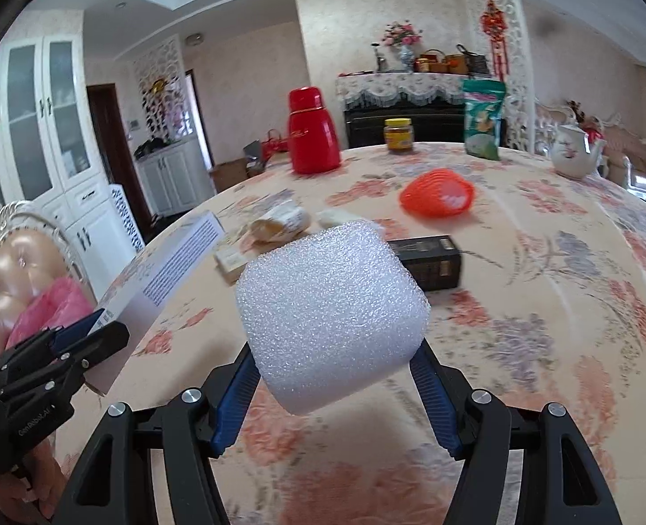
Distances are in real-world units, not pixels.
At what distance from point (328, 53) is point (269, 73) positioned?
1.538 meters

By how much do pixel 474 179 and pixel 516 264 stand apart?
0.331m

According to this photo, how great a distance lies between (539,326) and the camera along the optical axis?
176mm

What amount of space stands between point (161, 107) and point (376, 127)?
105.46 inches

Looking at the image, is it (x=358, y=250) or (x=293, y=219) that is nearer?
(x=358, y=250)

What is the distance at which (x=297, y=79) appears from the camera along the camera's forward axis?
327.5cm

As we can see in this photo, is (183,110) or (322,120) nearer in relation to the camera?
(322,120)

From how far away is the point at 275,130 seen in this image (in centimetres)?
371.0

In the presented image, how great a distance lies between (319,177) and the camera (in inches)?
25.43

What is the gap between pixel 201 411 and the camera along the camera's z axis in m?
0.068

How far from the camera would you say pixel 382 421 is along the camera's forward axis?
0.486 feet

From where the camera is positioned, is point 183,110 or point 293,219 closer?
point 293,219

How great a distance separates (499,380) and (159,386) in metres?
0.276

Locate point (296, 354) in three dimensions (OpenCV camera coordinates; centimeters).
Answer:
(-0.9, 2.9, 8.4)

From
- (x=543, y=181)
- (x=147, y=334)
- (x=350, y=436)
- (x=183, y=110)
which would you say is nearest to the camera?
(x=350, y=436)

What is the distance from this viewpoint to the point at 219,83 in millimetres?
3277

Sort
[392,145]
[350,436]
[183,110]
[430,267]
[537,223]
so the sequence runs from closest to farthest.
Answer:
[350,436] → [430,267] → [537,223] → [392,145] → [183,110]

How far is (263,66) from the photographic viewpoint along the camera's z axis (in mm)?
3163

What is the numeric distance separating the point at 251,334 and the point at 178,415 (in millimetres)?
39

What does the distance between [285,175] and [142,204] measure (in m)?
3.028

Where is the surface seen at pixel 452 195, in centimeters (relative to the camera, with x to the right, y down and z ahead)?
(17.8, -9.5, 34.2)

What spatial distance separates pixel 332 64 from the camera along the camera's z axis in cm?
218.1

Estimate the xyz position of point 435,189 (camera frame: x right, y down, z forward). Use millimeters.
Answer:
(154, -102, 347)
